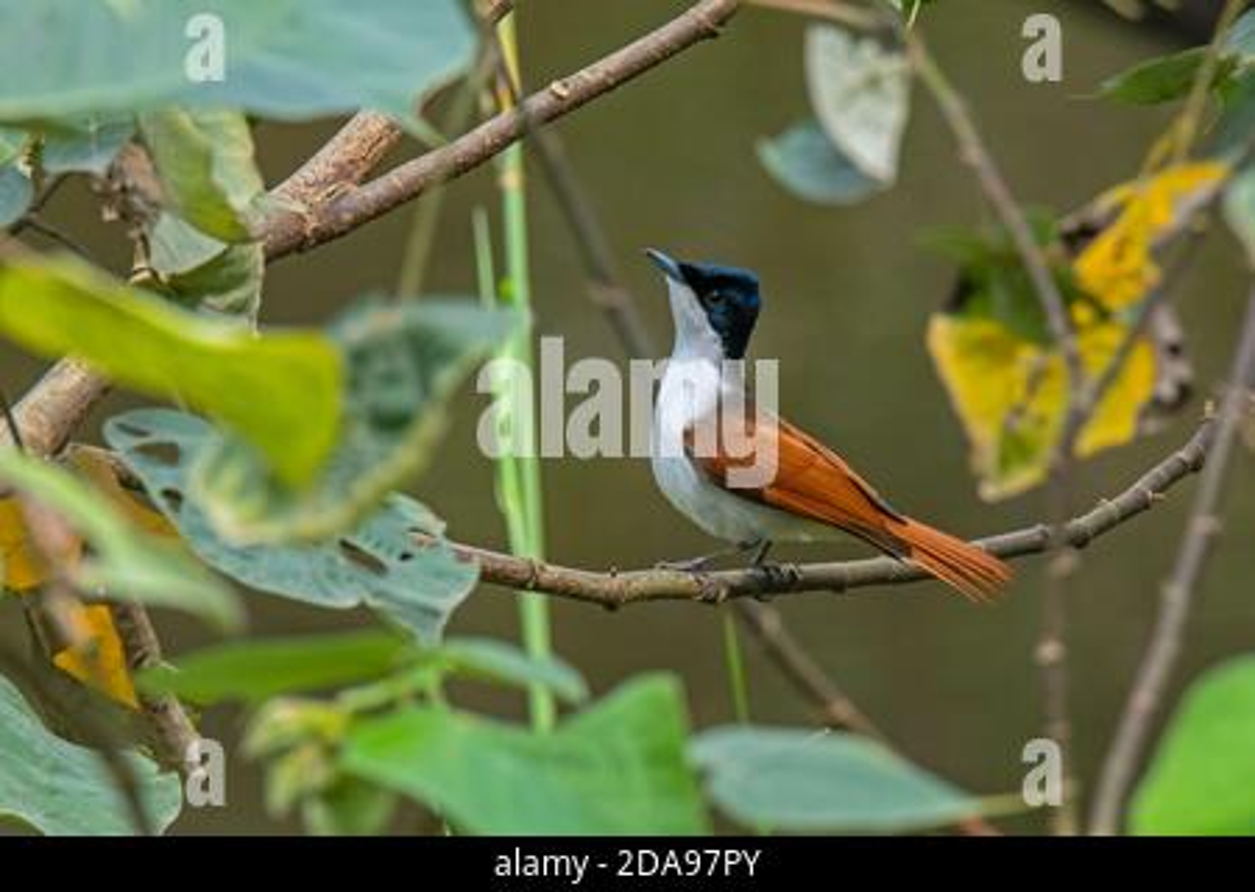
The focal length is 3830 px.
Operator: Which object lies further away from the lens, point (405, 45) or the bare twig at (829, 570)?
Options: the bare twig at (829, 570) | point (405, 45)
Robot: the bare twig at (829, 570)
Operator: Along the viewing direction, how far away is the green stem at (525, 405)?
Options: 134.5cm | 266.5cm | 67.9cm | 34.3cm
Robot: 134.5cm
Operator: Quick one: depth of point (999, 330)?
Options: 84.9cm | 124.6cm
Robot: 84.9cm
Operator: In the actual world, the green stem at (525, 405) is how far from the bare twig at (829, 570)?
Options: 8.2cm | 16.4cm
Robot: 16.4cm
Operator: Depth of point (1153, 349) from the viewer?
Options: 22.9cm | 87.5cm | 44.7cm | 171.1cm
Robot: 87.5cm
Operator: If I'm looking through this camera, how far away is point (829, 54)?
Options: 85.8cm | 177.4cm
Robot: 85.8cm
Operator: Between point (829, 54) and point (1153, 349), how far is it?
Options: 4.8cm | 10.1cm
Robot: 10.1cm
